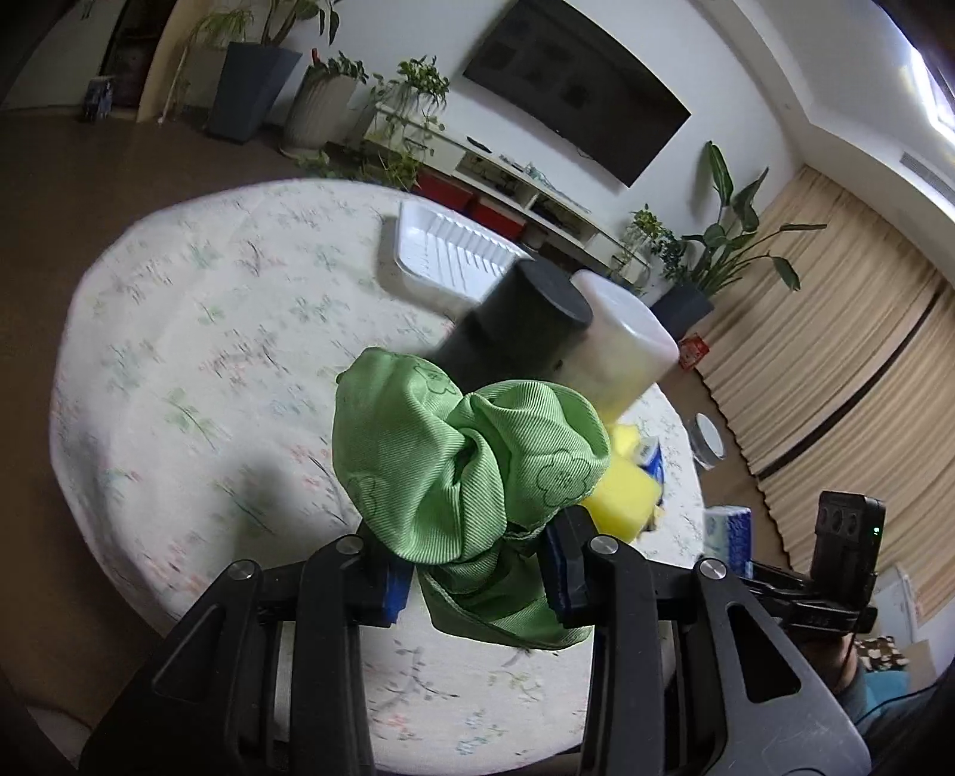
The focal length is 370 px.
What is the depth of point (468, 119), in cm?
171.2
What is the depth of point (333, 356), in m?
0.232
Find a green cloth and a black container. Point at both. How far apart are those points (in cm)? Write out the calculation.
Green cloth: pixel (455, 480), depth ≈ 7.8 cm
Black container: pixel (532, 319), depth ≈ 21.8 cm
Difference in the image plane ≈ 7.1 cm
Depth difference = 21.8 − 7.8 = 14.0 cm
Total distance = √(difference in the image plane² + depth difference²) = √(7.1² + 14.0²) = 15.7 cm
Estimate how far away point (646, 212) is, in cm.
210.8
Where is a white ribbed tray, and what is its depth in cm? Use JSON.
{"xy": [452, 259], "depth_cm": 43.0}
